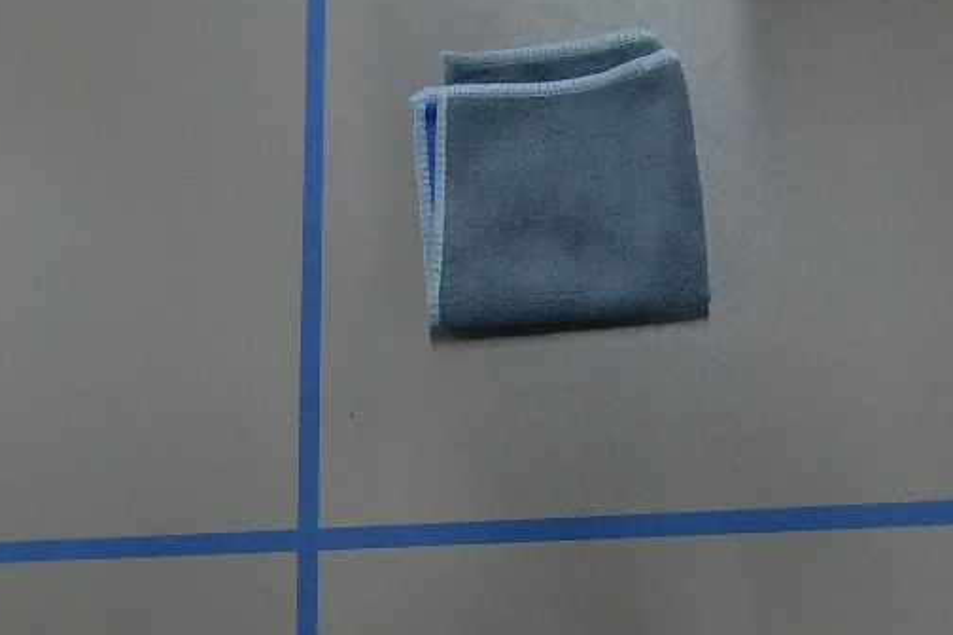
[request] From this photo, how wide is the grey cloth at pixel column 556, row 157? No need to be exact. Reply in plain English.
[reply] 13 cm, roughly.
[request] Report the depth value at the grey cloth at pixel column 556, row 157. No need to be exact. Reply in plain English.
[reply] It's roughly 40 cm from the lens.
